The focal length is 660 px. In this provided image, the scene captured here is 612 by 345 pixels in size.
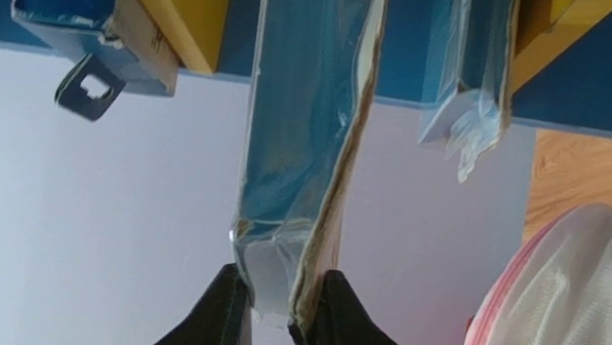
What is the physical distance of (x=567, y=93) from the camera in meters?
0.312

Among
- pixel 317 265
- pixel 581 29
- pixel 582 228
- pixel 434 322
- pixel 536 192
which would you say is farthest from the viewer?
pixel 434 322

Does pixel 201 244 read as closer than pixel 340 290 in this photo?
No

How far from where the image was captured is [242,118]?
0.751 m

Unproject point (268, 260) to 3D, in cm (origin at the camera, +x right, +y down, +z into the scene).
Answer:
(-0.7, 1.6, 12.2)

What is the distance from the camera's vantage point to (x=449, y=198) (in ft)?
2.407

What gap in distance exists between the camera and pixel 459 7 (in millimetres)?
231

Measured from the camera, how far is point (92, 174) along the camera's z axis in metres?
0.745

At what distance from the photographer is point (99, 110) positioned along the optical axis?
28.3cm

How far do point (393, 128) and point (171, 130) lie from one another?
0.249m

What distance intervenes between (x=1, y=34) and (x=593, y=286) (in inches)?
12.83

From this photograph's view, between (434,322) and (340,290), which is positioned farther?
(434,322)

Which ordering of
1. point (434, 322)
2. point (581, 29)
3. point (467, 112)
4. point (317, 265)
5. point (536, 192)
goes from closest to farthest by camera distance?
point (317, 265), point (581, 29), point (467, 112), point (536, 192), point (434, 322)

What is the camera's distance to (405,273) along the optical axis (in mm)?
725

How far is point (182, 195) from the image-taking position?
2.431 ft

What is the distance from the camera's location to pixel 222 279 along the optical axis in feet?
0.441

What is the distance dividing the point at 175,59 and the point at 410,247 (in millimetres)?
476

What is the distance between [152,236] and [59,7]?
548mm

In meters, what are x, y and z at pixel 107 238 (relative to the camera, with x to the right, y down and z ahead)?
(-0.225, 0.075, 0.736)

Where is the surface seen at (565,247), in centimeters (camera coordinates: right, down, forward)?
(14.2, 4.2, 36.7)

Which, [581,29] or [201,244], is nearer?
[581,29]

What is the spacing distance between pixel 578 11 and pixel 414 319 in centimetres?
56.8

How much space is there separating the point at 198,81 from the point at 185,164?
3.79 inches
